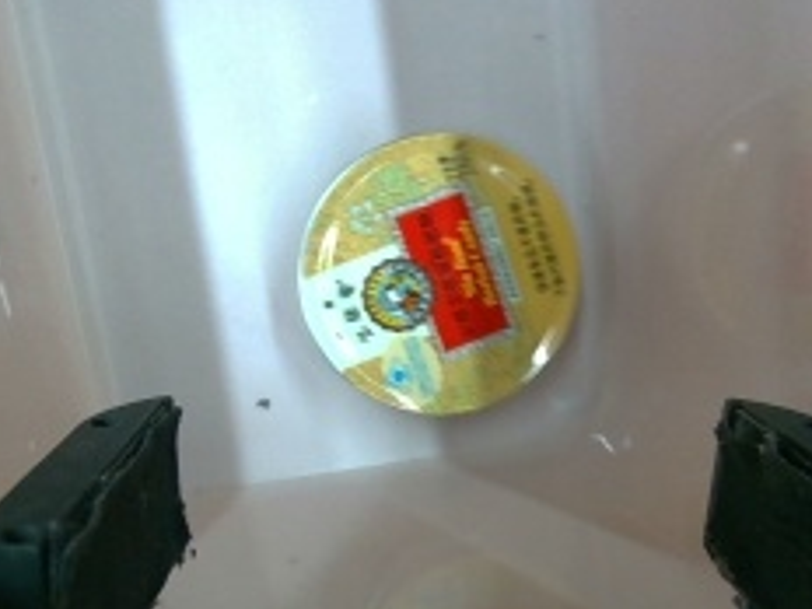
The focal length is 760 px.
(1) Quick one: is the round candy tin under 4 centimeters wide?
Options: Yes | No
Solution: No
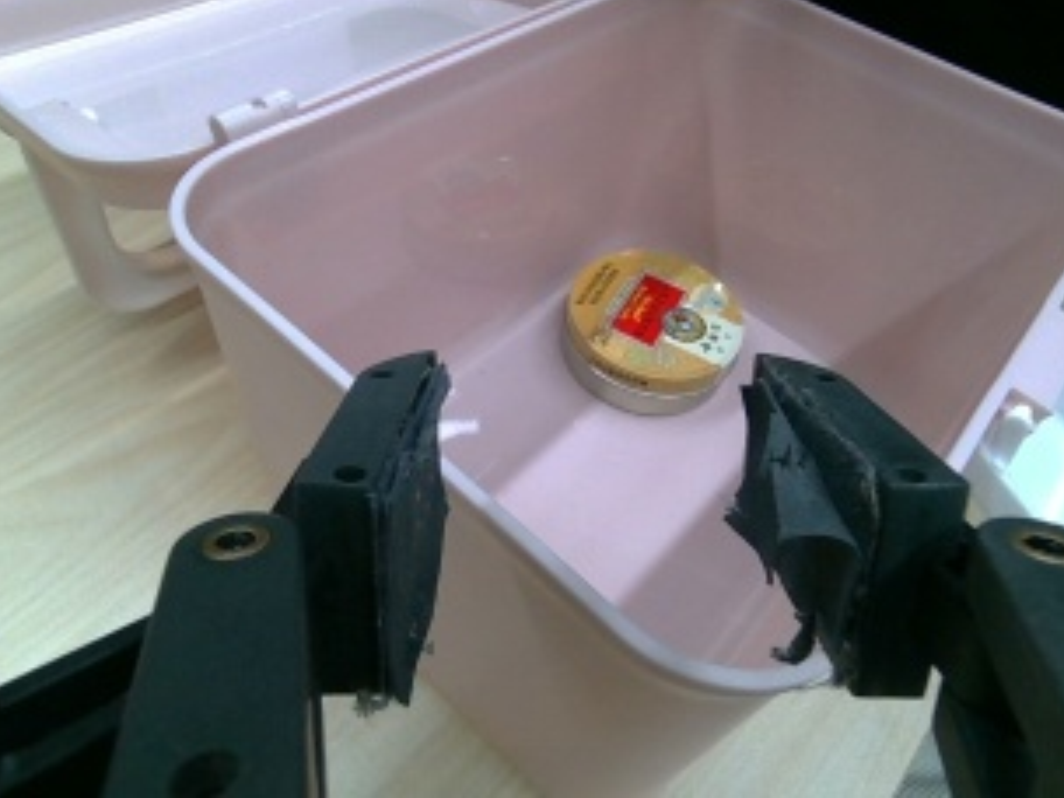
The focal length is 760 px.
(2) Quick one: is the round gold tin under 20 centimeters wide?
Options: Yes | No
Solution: Yes
